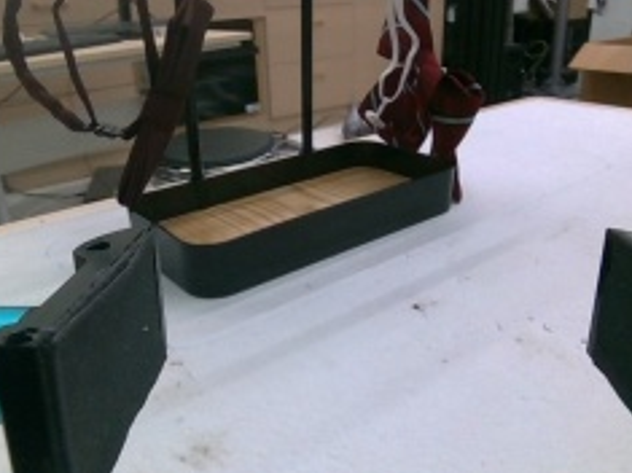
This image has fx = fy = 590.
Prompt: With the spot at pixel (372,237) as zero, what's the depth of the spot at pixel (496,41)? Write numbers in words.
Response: Seven feet.

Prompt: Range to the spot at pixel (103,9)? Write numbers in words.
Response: Eight feet.

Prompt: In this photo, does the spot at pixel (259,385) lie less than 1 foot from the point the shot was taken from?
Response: Yep.

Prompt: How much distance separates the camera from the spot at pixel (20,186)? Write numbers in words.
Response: Eight feet.

